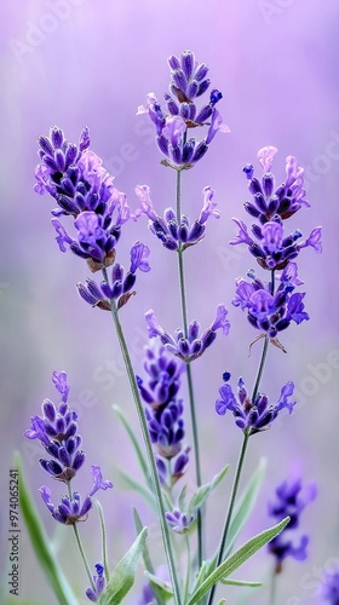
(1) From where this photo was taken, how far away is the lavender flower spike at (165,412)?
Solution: Around 351 millimetres.
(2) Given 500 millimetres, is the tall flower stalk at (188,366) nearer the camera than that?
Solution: yes
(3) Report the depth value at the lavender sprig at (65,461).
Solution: 323 millimetres, roughly.
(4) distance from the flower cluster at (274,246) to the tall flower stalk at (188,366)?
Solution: 44 millimetres or so.
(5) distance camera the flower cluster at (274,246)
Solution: The camera is 305 millimetres from the flower cluster at (274,246).
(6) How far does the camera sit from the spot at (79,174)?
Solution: Its depth is about 303 millimetres.
